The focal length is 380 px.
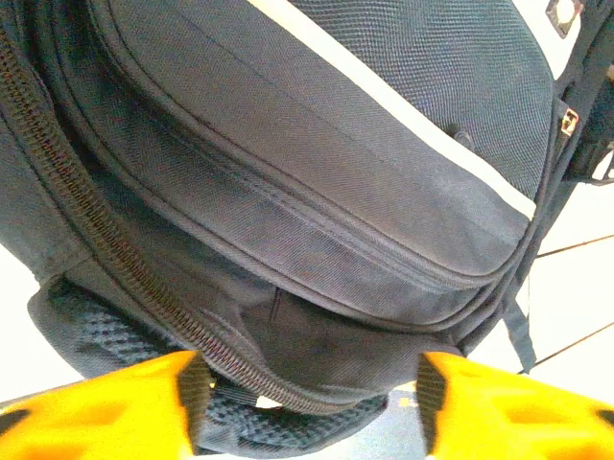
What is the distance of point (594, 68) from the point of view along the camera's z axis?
248 millimetres

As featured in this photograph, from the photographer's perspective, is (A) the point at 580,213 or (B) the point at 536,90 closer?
(B) the point at 536,90

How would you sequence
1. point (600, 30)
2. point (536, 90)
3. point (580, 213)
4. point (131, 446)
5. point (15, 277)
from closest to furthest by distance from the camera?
point (131, 446) < point (15, 277) < point (536, 90) < point (600, 30) < point (580, 213)

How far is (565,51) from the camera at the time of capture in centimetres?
23.6

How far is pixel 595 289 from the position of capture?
395 mm

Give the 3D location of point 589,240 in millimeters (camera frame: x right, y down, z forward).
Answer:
(289, 8, 382)

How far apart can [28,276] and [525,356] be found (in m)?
0.37

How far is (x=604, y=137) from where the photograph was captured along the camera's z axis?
265 millimetres

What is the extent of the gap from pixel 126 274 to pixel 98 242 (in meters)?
0.01

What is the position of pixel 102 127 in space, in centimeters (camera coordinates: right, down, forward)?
(-6.7, -3.4, 12.4)

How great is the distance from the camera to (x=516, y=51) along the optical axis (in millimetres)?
198

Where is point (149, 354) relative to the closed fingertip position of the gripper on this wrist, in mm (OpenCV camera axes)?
(-51, 5, 27)

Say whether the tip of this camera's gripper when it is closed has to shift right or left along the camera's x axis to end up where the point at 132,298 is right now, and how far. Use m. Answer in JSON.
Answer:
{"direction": "left", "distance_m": 0.054}

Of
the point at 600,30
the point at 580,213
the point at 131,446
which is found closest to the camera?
the point at 131,446

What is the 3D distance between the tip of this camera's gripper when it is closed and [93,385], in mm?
47

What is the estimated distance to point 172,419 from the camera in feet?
0.24

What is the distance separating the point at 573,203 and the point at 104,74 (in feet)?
1.32

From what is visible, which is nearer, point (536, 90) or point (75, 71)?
point (75, 71)

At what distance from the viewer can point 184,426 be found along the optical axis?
8.1 cm

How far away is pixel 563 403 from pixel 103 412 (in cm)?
8.4

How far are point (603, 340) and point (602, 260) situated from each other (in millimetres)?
92

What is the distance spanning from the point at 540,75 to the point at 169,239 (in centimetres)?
21.5

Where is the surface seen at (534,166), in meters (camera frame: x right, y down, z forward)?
(0.130, -0.037, 0.212)

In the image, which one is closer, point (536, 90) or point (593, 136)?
point (536, 90)

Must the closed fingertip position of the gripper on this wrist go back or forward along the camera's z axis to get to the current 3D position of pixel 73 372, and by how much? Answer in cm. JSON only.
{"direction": "forward", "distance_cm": 6.6}

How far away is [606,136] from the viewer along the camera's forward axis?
26.4cm

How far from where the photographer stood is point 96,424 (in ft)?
0.21
